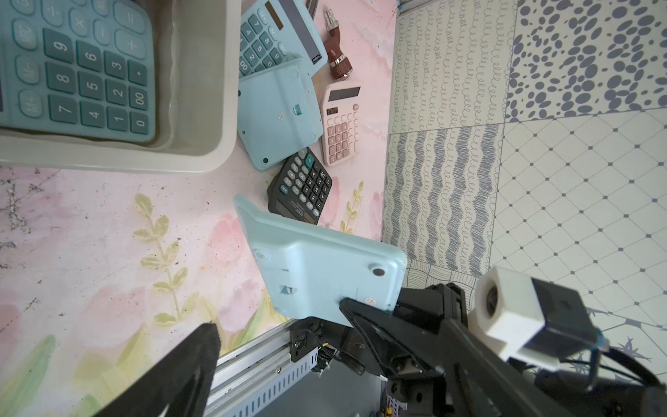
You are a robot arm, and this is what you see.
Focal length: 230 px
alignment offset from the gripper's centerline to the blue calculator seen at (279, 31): left by 73 millimetres, up by 143 millimetres
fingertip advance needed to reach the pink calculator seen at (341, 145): 422 millimetres
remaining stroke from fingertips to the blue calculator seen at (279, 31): 347 millimetres
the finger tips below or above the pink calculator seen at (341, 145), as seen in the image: below
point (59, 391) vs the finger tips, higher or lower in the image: lower
